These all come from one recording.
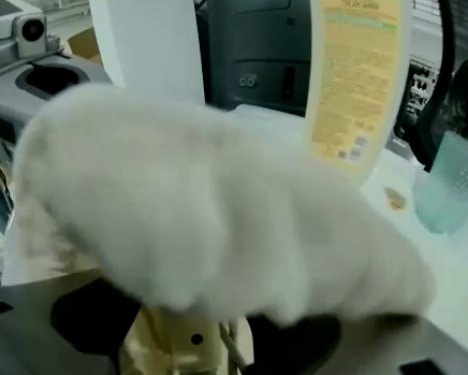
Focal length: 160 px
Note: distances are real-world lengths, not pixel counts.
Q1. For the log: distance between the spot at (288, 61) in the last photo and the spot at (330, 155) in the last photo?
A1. 317 mm

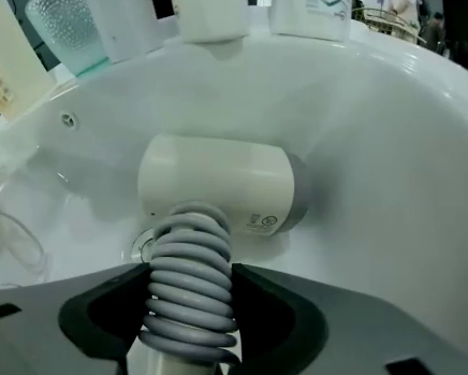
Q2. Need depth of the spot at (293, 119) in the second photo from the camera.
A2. 125 mm

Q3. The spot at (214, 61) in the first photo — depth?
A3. 435 mm

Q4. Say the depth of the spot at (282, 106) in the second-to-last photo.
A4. 425 mm

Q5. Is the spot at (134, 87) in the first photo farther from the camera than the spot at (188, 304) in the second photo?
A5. Yes

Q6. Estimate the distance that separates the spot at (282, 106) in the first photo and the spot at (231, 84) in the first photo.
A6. 169 mm

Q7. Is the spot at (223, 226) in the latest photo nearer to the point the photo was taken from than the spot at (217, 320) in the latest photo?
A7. No

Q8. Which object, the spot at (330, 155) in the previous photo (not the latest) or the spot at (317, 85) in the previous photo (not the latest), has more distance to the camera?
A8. The spot at (330, 155) in the previous photo (not the latest)

